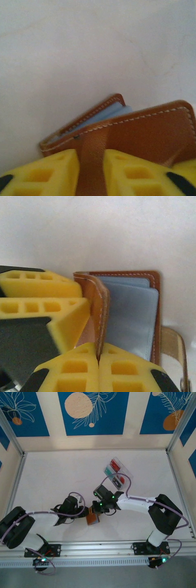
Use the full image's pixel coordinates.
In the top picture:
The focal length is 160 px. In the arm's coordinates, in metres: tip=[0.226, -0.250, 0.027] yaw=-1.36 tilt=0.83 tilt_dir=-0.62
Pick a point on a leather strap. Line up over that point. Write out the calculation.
Leather strap: at (92, 140)
Going straight down, the gripper lands at: (89, 157)
Gap right in the picture ≈ 0.000 m
Gap up in the picture ≈ 0.009 m
Picture right, in the arm's axes = (cos(yaw), sin(yaw)) = (cos(-1.36), sin(-1.36)) = (0.209, -0.978)
Picture up, in the arm's axes = (-sin(yaw), cos(yaw)) = (0.978, 0.209)
Move = gap right × picture right + gap up × picture up = 0.000 × (0.209, -0.978) + 0.009 × (0.978, 0.209) = (0.009, 0.002) m
Target = tip + move = (0.226, -0.250) + (0.009, 0.002) = (0.235, -0.248) m
Distance to move = √(0.009² + 0.002²) = 0.009 m
Lined up to begin with (within 0.02 m)? 0.009 < 0.02, so yes
